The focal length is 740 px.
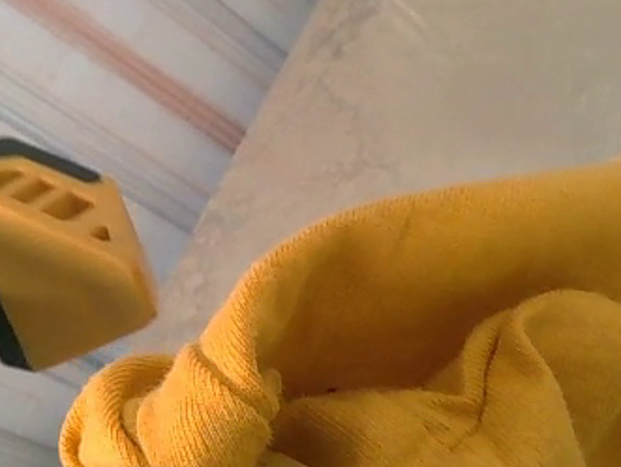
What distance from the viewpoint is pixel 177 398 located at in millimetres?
75

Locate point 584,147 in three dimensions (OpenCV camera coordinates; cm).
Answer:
(16.3, -5.2, 46.6)

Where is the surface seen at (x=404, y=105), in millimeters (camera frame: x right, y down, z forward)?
(75, -104, 612)

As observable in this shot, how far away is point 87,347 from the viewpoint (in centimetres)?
17.6

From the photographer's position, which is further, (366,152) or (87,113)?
(87,113)

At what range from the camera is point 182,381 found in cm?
7.6

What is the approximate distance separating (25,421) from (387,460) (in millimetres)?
769

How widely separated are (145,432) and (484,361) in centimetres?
4.4

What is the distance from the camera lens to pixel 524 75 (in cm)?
53.2

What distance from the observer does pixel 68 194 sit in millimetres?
170

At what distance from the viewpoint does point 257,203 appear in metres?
0.704

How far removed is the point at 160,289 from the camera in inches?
32.68

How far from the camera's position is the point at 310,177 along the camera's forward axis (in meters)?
0.659

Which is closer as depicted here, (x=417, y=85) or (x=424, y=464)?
(x=424, y=464)

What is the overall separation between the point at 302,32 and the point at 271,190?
0.210 meters

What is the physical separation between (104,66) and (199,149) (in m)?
0.143

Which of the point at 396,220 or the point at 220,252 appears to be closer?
the point at 396,220

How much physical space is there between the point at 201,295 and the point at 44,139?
0.232 meters

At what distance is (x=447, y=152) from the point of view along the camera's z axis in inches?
21.60

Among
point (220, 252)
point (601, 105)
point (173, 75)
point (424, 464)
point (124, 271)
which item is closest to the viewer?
point (424, 464)

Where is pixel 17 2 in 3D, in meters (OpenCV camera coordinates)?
(-0.287, -0.227, 0.693)

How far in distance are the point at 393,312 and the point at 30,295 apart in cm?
11.3

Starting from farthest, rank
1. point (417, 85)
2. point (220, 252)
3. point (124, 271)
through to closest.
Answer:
point (220, 252)
point (417, 85)
point (124, 271)
